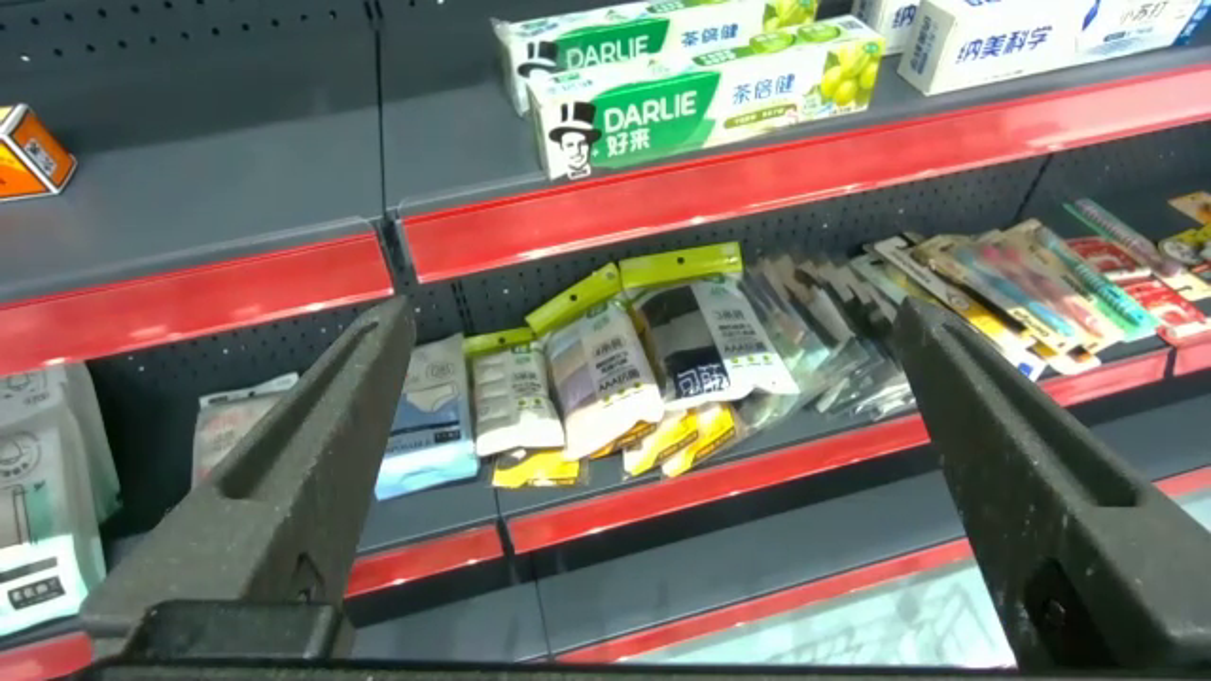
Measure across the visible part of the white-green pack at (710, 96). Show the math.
Real span ~ 5.3 cm
Opposite edges: (701, 54), (721, 142)
Apparent span = sqrt((721 - 701)**2 + (142 - 54)**2) = 90 px
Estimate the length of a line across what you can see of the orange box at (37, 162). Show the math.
Real span ~ 4.8 cm
Opposite edges: (37, 120), (37, 195)
Apparent span = 195 - 120 = 75 px
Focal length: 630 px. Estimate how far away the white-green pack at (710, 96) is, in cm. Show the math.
Depth = focal length * real span / apparent span = 630 * 5.3 / 90 = 37.1 cm
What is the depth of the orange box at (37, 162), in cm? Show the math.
Depth = focal length * real span / apparent span = 630 * 4.8 / 75 = 40.3 cm
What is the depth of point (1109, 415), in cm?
124.4
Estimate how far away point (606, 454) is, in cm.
72.3
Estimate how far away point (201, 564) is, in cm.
6.8
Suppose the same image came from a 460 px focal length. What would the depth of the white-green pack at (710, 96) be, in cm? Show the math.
Depth = focal length * real span / apparent span = 460 * 5.3 / 90 = 27.1 cm
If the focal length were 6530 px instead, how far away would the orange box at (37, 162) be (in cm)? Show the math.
Depth = focal length * real span / apparent span = 6530 * 4.8 / 75 = 417.9 cm
